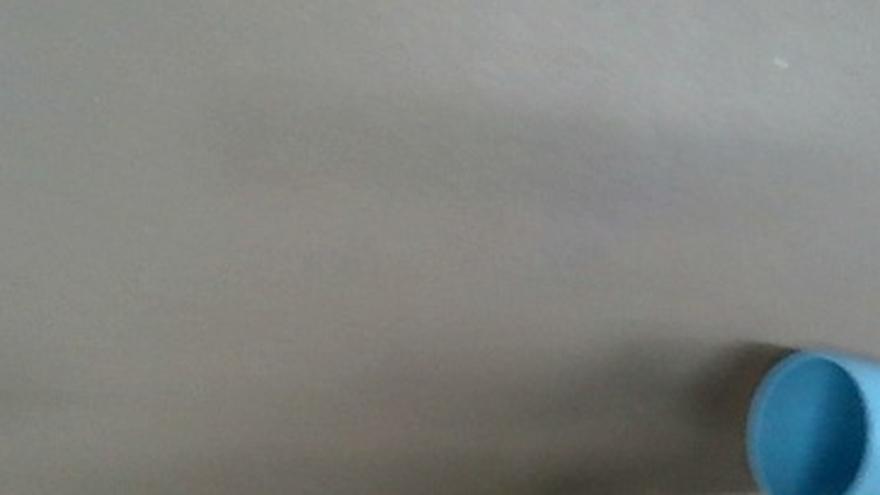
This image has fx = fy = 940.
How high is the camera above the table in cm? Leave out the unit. 35.2
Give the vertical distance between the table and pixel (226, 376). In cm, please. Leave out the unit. 0.0
